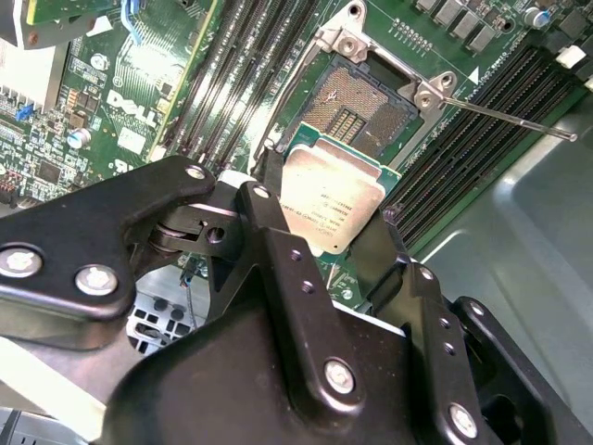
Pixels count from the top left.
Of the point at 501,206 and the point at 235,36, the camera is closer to the point at 235,36.
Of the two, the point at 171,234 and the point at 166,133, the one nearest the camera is the point at 171,234.
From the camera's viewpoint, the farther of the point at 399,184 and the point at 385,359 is the point at 399,184.
